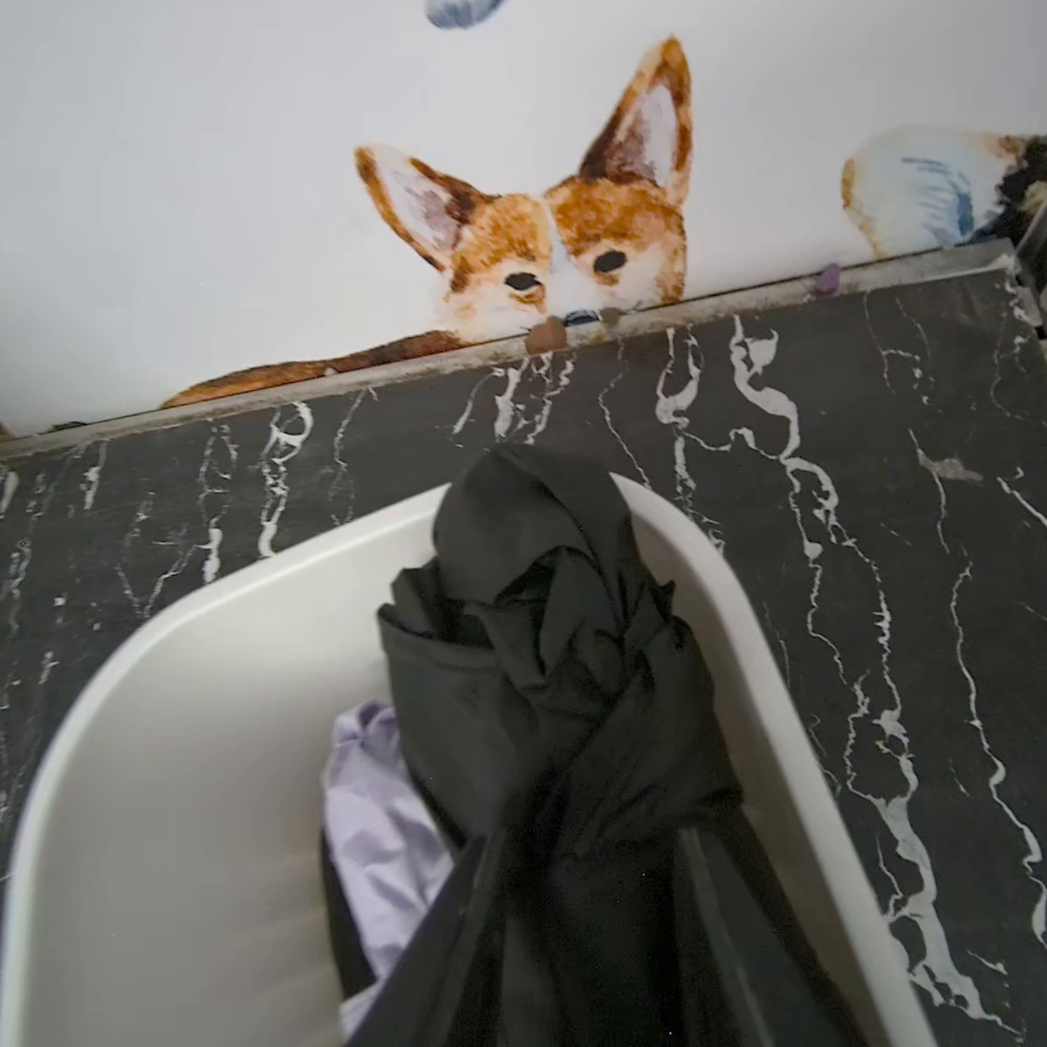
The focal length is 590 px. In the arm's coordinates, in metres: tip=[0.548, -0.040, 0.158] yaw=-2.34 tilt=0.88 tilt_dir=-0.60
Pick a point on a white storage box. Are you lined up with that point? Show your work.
White storage box: at (166, 906)
Spot straight below the gripper: (670, 824)
Offset right in the image ≈ -0.113 m
Offset up in the image ≈ -0.014 m
Image right, in the arm's axes = (cos(yaw), sin(yaw)) = (cos(-2.34), sin(-2.34)) = (-0.696, -0.718)
Image up, in the arm's axes = (-sin(yaw), cos(yaw)) = (0.718, -0.696)
Move = offset right · image right + offset up · image up = -0.113 · (-0.696, -0.718) + (-0.014) · (0.718, -0.696) = (0.069, 0.091) m
Target = tip + move = (0.548, -0.040) + (0.069, 0.091) = (0.617, 0.051) m
Length of the move = √(0.069² + 0.091²) = 0.114 m
Lined up (within 0.02 m)? 0.114 ≥ 0.02, so no
